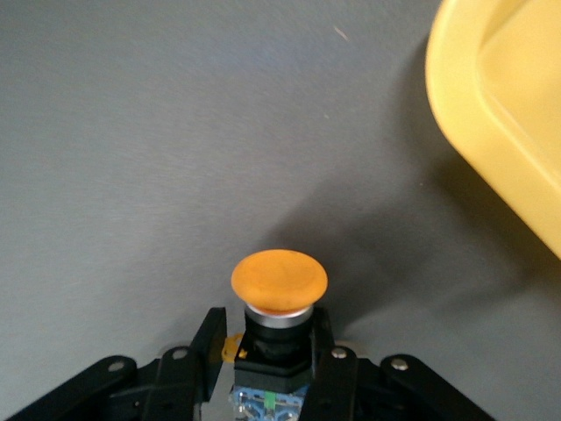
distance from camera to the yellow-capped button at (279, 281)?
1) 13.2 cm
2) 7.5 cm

1

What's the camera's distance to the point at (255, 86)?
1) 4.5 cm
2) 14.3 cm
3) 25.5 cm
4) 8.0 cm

2

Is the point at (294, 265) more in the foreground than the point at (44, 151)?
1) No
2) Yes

2

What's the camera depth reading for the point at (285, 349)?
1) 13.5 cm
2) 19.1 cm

1

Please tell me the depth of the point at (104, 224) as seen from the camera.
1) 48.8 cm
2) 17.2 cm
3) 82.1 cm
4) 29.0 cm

2

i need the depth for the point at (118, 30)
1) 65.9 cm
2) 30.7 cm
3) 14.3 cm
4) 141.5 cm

3

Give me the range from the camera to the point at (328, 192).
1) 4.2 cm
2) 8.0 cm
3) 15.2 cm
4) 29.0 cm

3

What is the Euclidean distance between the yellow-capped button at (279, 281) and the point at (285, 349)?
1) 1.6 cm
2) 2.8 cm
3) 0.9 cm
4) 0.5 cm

2

